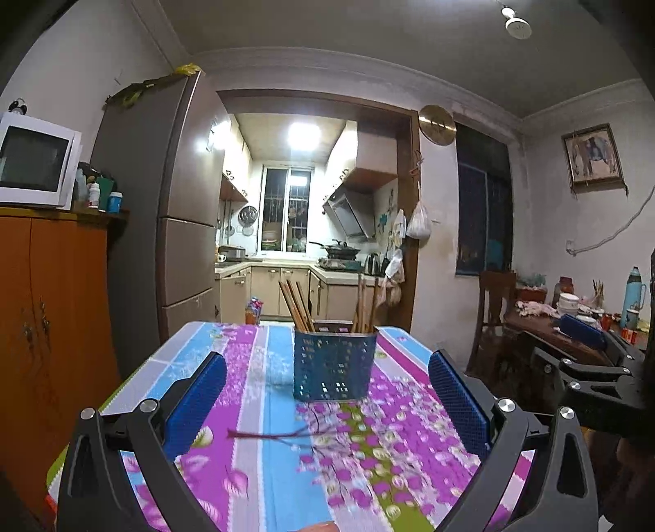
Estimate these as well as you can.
the blue perforated holder at (334,364) depth from viewpoint: 41.8cm
the spot at (255,378) depth from viewpoint: 49.1cm
the spot at (353,86) depth from viewpoint: 146.3cm
